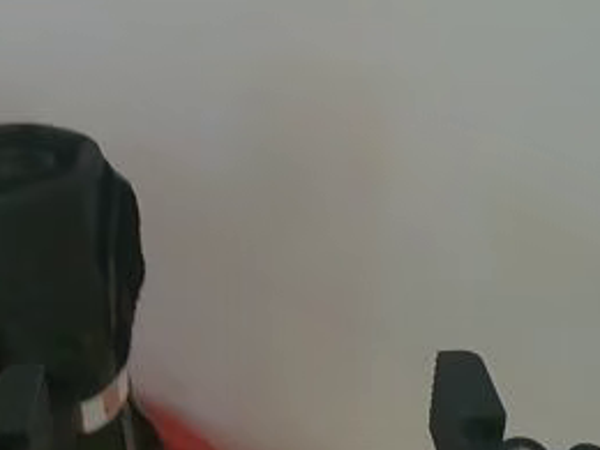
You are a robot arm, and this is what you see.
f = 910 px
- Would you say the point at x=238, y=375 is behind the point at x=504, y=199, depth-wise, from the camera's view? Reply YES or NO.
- YES.
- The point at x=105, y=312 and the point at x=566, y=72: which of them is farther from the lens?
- The point at x=566, y=72.
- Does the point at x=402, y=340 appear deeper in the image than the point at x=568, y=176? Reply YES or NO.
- YES.
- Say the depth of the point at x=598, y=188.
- 314 millimetres.
